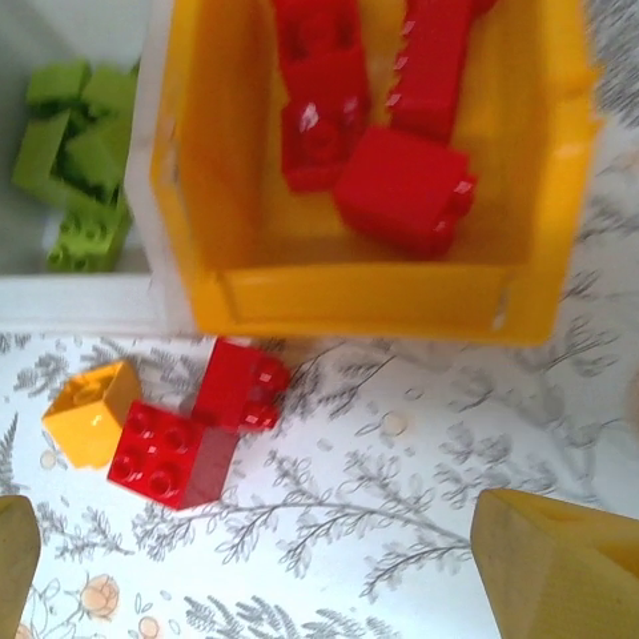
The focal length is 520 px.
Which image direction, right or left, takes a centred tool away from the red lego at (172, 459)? Right.
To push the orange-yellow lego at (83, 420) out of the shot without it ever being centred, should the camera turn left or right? Right.
